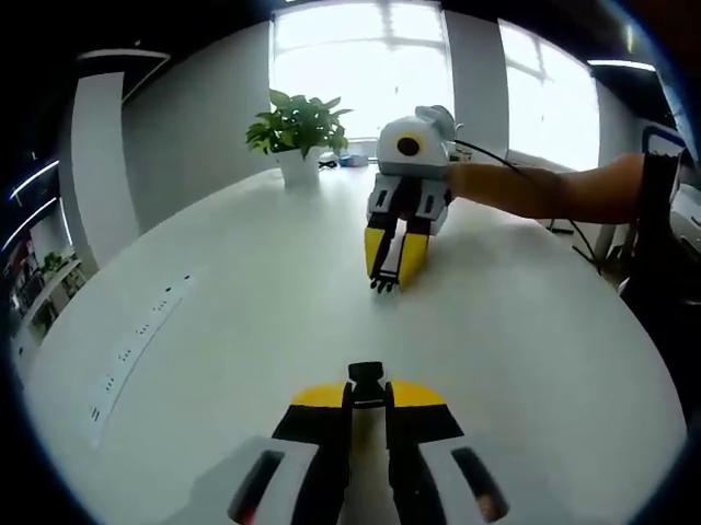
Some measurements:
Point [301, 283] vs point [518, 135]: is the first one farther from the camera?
no
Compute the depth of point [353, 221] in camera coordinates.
0.376 metres
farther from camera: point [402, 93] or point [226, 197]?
point [402, 93]
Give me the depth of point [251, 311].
0.199 metres
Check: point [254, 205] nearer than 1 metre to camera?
yes
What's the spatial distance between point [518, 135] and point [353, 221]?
2.483 metres
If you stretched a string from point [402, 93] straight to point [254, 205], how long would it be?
1.947 metres
